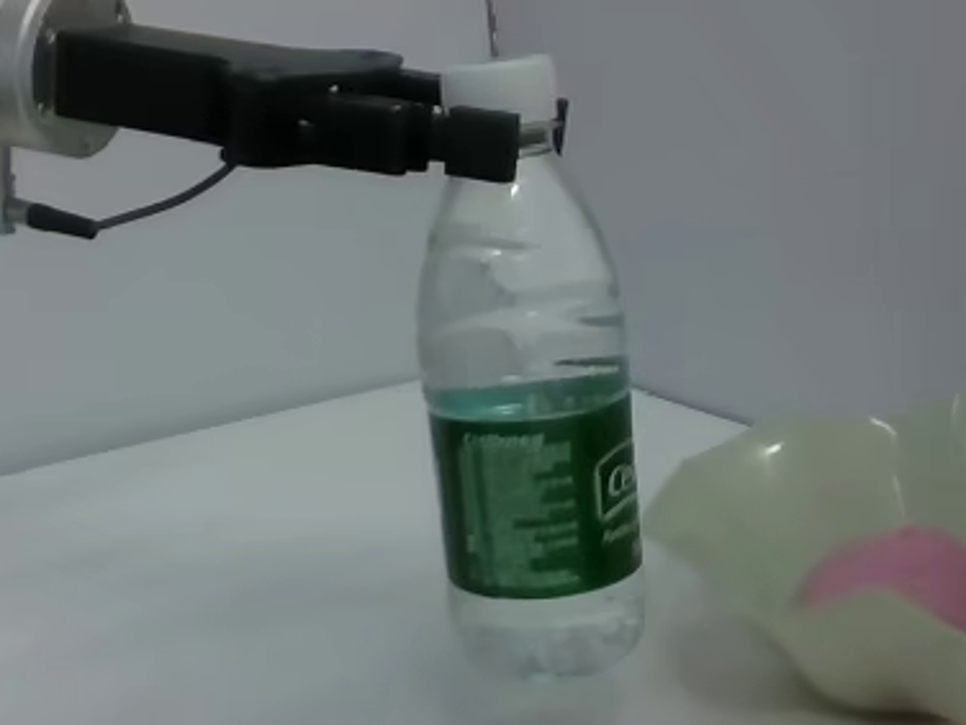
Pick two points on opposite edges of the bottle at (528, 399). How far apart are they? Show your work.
Real size ≈ 18.2 cm
Opposite edges: (491, 64), (559, 678)
Apparent size = sqrt((559 - 491)^2 + (678 - 64)^2) = 618 px
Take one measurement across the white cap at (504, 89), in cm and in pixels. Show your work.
Real size ≈ 3.2 cm
Opposite edges: (443, 89), (556, 89)
Apparent size = 556 - 443 = 113 px
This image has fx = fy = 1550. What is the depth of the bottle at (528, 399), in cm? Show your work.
Distance from the camera = focal length * real size / apparent size = 1550 * 18.2 / 618 = 45.6 cm
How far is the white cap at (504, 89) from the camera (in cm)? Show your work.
Distance from the camera = focal length * real size / apparent size = 1550 * 3.2 / 113 = 43.9 cm
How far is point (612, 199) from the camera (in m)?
0.88
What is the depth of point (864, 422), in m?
0.61
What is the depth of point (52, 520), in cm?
79.1
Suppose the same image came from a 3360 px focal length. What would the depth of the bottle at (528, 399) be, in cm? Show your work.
Distance from the camera = focal length * real size / apparent size = 3360 * 18.2 / 618 = 99.0 cm
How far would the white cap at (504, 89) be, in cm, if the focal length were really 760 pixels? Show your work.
Distance from the camera = focal length * real size / apparent size = 760 * 3.2 / 113 = 21.5 cm
